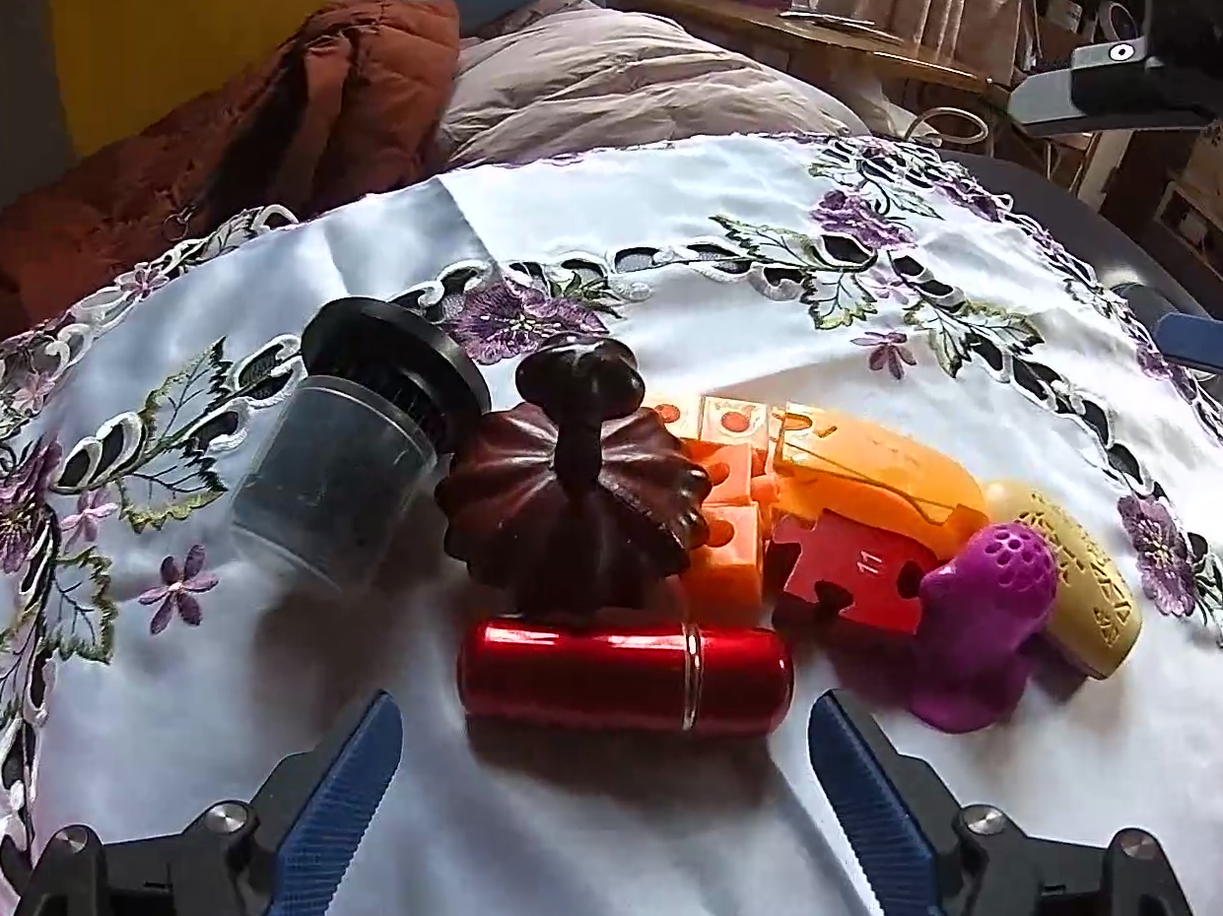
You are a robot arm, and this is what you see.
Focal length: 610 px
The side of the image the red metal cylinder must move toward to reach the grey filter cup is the left.
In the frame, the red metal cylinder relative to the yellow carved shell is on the left.
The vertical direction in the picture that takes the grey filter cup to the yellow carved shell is down.
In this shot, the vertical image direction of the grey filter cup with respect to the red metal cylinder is up.
